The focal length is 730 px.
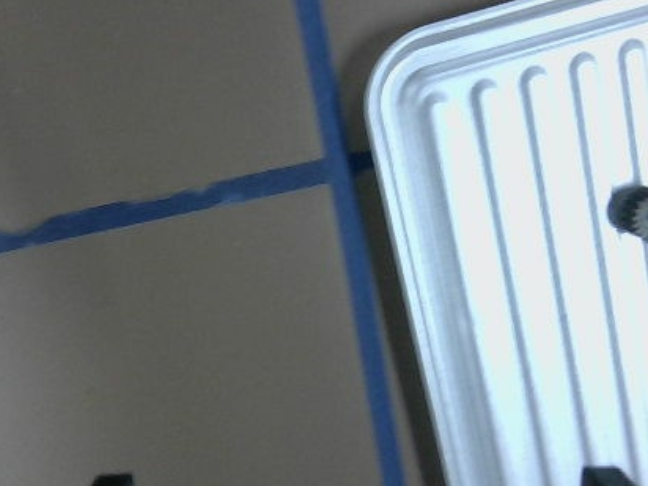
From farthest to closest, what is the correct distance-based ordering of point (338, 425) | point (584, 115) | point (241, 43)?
point (338, 425) → point (584, 115) → point (241, 43)

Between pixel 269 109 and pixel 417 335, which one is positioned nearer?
pixel 269 109

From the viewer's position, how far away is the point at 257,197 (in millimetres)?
288

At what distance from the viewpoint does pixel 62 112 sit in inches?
10.69

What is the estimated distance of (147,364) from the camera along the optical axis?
0.980 ft

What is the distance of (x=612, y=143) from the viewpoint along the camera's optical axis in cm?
29.9

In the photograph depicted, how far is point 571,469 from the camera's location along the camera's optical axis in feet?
1.09

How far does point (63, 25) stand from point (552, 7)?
185mm

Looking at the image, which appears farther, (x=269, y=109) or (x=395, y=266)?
(x=395, y=266)

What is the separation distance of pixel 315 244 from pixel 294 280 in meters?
0.02

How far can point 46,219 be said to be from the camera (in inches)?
11.02

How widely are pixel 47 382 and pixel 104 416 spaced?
0.088ft

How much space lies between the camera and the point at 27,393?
0.29 meters

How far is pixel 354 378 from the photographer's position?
312 mm

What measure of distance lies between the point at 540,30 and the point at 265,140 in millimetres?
115

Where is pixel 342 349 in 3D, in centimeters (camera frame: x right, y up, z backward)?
(0.7, -4.5, -30.8)

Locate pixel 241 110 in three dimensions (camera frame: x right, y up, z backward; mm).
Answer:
(-32, 51, -280)

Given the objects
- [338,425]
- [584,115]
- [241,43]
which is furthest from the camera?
[338,425]

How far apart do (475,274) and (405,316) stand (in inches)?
1.34

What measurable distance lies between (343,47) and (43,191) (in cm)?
12.8

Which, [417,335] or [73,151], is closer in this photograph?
[73,151]

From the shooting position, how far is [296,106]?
0.28m

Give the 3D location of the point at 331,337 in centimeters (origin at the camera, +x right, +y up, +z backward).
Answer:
(0.3, -3.9, -30.6)
